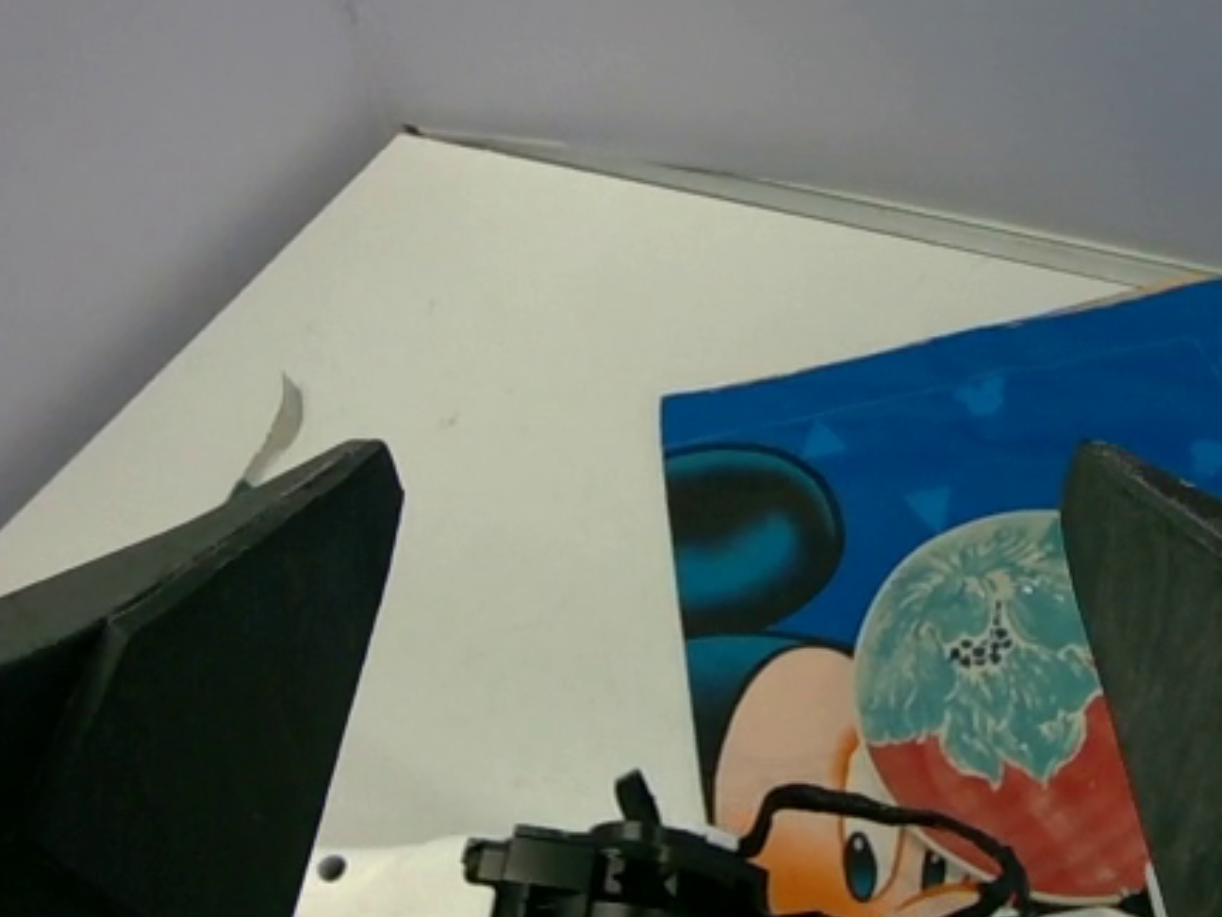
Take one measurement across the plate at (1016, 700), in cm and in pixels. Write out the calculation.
Real span ≈ 17.9 cm
Edges: (937, 539), (1022, 865)
Apparent span = √((1022 - 937)² + (865 - 539)²) = 337 px
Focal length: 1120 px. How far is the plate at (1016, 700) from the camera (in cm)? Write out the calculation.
Depth = focal length × real span / apparent span = 1120 × 17.9 / 337 = 59.5 cm
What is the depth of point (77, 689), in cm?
7.9
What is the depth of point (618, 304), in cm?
88.4
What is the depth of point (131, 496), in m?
0.838
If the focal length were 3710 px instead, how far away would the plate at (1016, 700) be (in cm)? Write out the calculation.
Depth = focal length × real span / apparent span = 3710 × 17.9 / 337 = 197.1 cm
